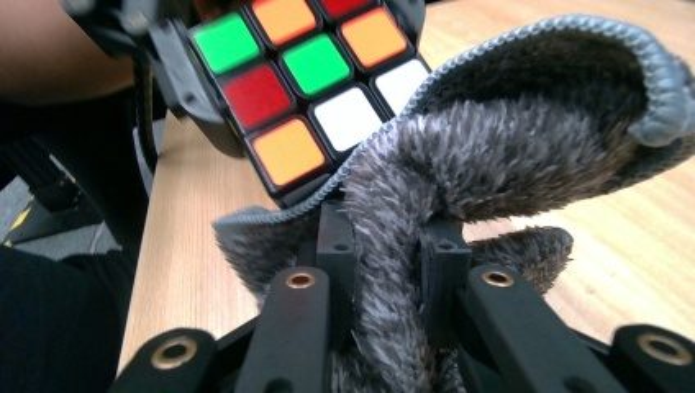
Compute the depth of the point at [281, 30] in camera coordinates.
(1) 11.9 cm
(2) 20.3 cm
Answer:
(1)
How far from the camera would you say the point at [179, 303] is?
(1) 14.2 cm
(2) 20.1 cm
Answer:
(2)
Estimate, in the real 3D scene, the distance from the point at [107, 241] to the point at [179, 303].
(1) 119.7 cm
(2) 205.2 cm
(3) 69.8 cm
Answer:
(1)
How far is the point at [622, 130] from me, looking through this camera?
(1) 7.9 cm
(2) 4.1 cm
Answer:
(1)
What's the length of the vector from the point at [443, 272] to the point at [492, 251]?
(1) 1.4 cm
(2) 2.9 cm
Answer:
(2)
What depth does the camera see the point at [107, 241] at?
(1) 297.1 cm
(2) 117.1 cm
(3) 186.5 cm
Answer:
(2)
Give me the range from the camera to the point at [443, 272].
(1) 7.6 cm
(2) 13.0 cm
Answer:
(1)
Next: the point at [17, 194] or the point at [492, 251], which is closer to the camera?
(1) the point at [17, 194]
(2) the point at [492, 251]
Answer:
(2)
